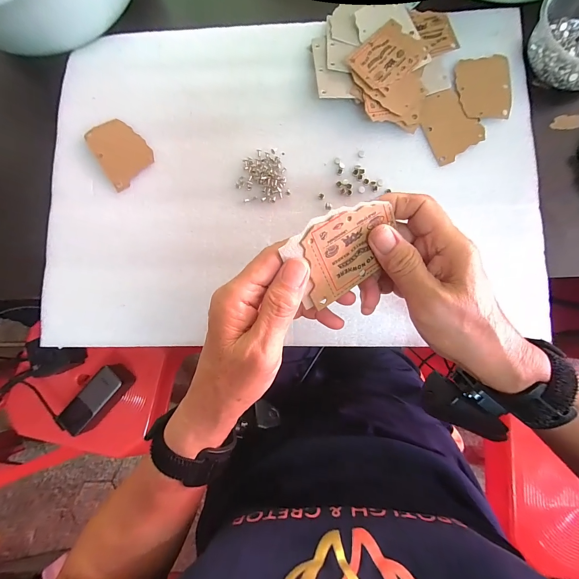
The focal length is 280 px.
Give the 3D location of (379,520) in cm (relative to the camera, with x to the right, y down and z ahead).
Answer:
(6.3, 16.3, 20.0)

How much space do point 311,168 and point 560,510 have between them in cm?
71.2

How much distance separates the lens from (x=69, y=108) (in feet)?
1.064

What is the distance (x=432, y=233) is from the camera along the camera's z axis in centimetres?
18.8

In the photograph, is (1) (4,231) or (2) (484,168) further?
(1) (4,231)

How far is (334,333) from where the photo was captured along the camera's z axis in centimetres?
28.6

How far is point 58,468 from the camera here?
41.33 inches

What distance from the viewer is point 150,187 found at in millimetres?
318

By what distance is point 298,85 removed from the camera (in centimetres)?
31.8

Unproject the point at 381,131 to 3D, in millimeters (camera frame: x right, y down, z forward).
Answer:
(99, -169, 305)

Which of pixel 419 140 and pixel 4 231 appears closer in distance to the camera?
pixel 419 140

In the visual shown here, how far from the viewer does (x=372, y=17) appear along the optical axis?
12.11 inches

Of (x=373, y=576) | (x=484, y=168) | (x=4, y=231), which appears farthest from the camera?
(x=4, y=231)

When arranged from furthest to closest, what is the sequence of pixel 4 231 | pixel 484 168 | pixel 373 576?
1. pixel 4 231
2. pixel 484 168
3. pixel 373 576

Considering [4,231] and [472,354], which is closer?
[472,354]

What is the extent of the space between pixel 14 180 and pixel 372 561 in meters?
0.579

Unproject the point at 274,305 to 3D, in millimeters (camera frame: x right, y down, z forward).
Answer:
(-9, 10, 171)

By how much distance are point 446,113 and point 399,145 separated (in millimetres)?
62

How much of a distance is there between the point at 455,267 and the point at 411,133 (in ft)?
0.657

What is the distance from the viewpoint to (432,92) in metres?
0.307

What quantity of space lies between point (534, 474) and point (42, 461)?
44.70 inches

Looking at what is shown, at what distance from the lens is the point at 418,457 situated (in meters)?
0.285

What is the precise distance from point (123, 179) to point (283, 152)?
0.180 metres
